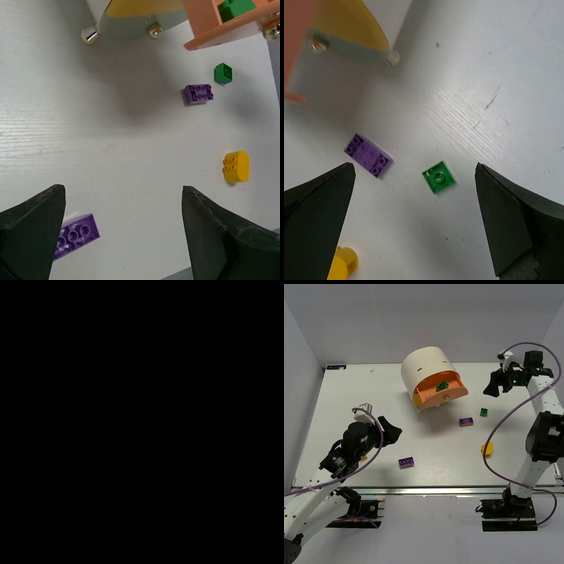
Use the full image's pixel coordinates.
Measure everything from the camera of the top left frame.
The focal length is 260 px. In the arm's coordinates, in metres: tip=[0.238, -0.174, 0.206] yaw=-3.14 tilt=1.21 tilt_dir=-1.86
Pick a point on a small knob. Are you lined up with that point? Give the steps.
Small knob: pixel (154, 30)
Going straight down, the gripper lands at: (28, 206)
Gap right in the image ≈ 0.132 m
Gap up in the image ≈ 0.252 m
Image right, in the arm's axes = (cos(yaw), sin(yaw)) = (cos(-3.14), sin(-3.14)) = (-1.000, -0.002)
Image up, in the arm's axes = (-sin(yaw), cos(yaw)) = (0.002, -1.000)
Move = gap right * image right + gap up * image up = 0.132 * (-1.000, -0.002) + 0.252 * (0.002, -1.000) = (-0.131, -0.252) m
New position = tip + move = (0.238, -0.174) + (-0.131, -0.252) = (0.107, -0.426) m
Distance to move = sqrt((-0.131)^2 + (-0.252)^2) = 0.284 m
Lined up (within 0.02 m)? 0.284 >= 0.02, so no
